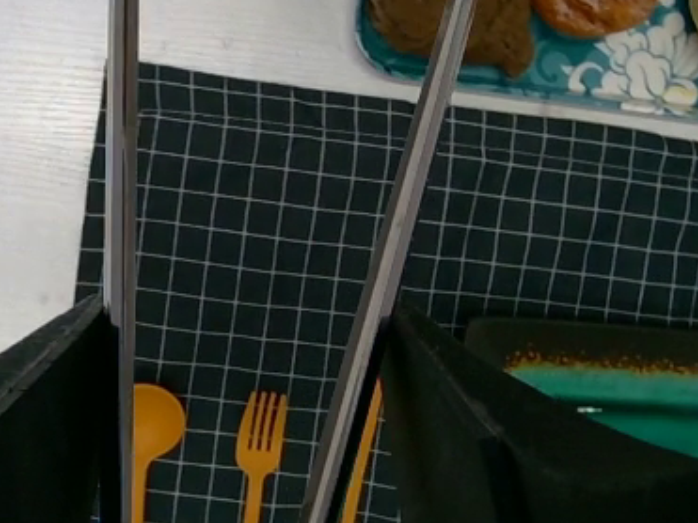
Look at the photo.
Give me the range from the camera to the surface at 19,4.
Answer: 323 mm
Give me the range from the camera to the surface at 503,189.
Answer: 378 mm
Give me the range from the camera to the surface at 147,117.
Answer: 340 mm
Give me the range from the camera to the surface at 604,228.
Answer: 391 mm
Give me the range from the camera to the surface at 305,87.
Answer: 353 mm
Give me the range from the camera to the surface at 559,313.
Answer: 394 mm
